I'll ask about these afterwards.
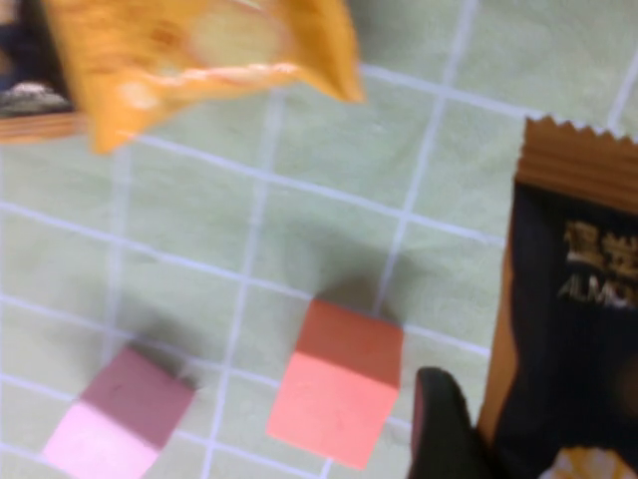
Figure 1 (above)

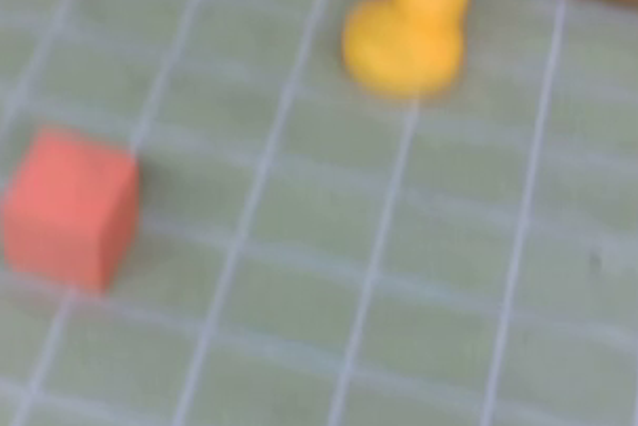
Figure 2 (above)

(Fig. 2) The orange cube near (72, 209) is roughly 0.05 meters across.
